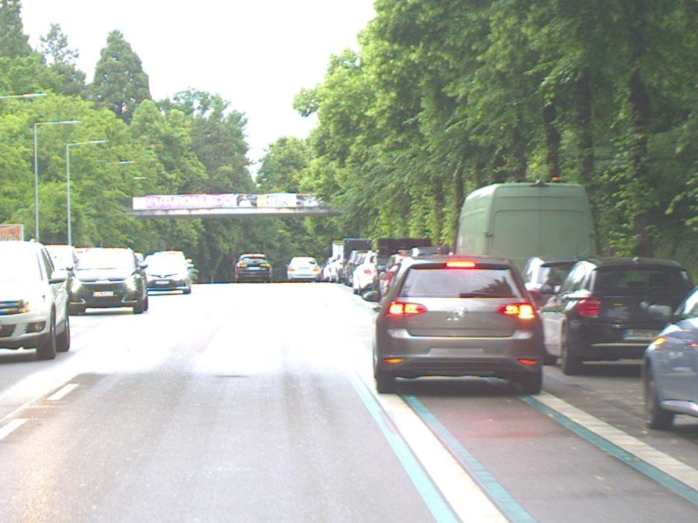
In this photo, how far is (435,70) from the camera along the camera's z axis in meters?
69.9

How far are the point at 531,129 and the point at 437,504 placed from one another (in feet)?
181

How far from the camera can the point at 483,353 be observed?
86.9 ft

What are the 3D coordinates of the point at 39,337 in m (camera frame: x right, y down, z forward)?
(-4.25, 1.04, 35.61)

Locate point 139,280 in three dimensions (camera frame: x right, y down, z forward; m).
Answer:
(-5.20, 0.46, 64.42)

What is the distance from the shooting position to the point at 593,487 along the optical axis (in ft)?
54.8

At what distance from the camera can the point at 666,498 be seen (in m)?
16.2

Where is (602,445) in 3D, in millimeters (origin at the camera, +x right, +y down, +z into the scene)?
(1951, 1406, 20071)

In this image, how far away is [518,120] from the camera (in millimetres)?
69451

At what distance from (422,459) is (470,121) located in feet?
198

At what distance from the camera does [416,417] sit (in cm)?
2347

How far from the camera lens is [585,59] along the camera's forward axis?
47.7 meters

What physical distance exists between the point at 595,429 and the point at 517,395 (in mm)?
4761

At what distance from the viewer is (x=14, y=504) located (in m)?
15.4

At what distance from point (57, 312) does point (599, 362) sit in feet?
26.9

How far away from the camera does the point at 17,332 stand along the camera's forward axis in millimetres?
35706
